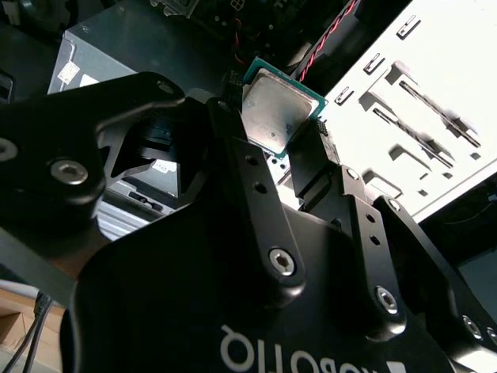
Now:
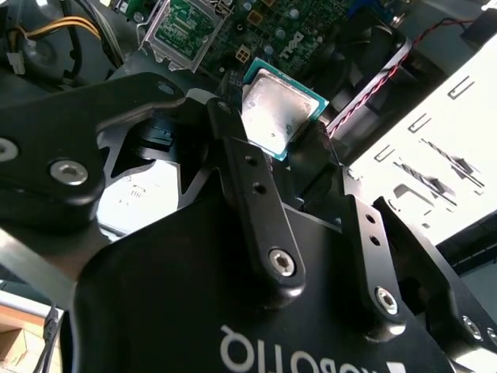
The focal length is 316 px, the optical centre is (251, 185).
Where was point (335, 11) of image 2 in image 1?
out of view
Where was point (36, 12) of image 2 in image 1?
out of view
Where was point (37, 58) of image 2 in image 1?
[33, 10]
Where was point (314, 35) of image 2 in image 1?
out of view
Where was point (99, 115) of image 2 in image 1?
on the gripper
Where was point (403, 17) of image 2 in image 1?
out of view
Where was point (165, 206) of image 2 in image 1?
hidden
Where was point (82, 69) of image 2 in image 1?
[78, 21]
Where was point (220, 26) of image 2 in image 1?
out of view
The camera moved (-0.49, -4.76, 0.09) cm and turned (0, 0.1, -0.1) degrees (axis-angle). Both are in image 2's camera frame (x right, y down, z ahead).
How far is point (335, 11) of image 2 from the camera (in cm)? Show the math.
Match in image 1: out of view, so can't triangulate
Depth ≈ 25.8 cm
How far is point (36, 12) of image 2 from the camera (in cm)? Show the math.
Match in image 1: out of view, so can't triangulate
Depth ≈ 27.2 cm
